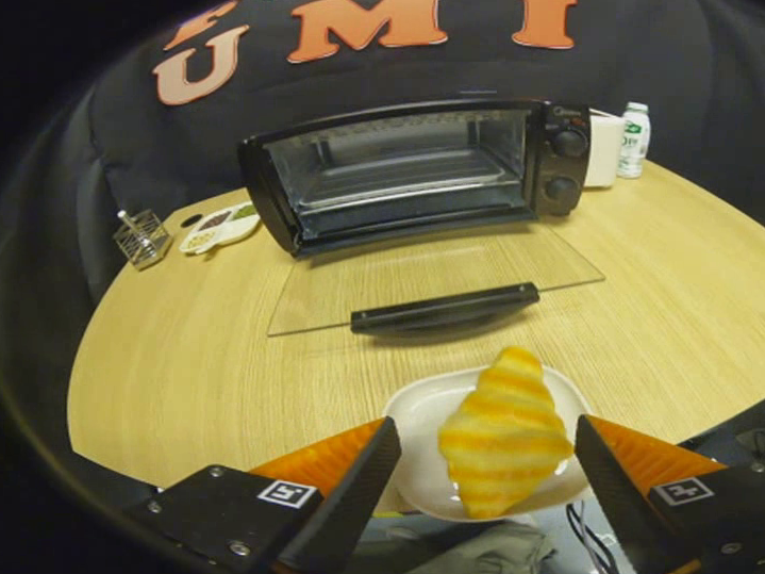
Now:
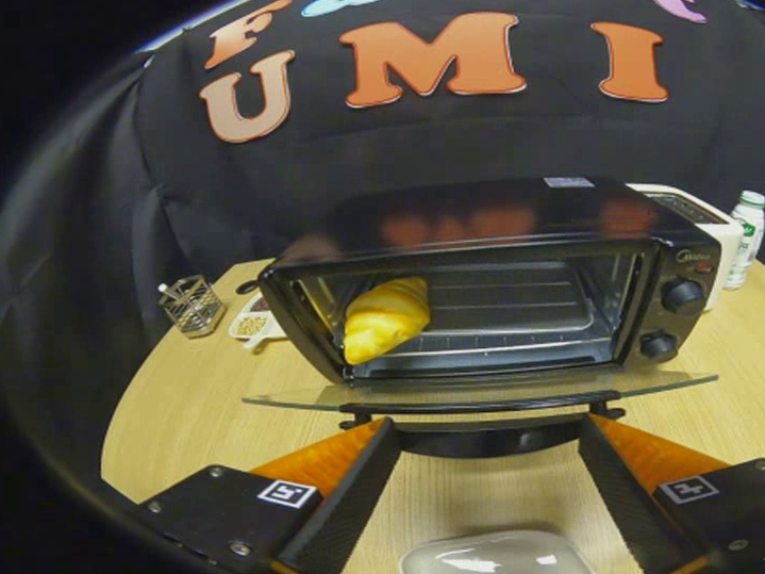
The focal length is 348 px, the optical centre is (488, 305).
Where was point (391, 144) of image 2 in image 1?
[322, 89]
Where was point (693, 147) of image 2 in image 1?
[598, 85]
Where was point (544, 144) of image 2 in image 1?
[460, 83]
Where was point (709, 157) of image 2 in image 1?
[613, 89]
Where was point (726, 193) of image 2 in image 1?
hidden
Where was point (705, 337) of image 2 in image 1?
[609, 213]
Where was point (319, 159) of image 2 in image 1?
[257, 107]
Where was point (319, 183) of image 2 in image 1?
[255, 130]
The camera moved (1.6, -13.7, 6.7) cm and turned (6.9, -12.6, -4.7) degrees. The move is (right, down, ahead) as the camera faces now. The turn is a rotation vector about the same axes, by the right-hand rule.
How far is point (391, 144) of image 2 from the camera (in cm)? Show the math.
In image 1: (322, 89)
Lens distortion: too large to triangulate
Depth by eye ≈ 72.8 cm
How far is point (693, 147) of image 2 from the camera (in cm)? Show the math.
In image 1: (598, 85)
Lens distortion: too large to triangulate
Depth by eye ≈ 69.5 cm
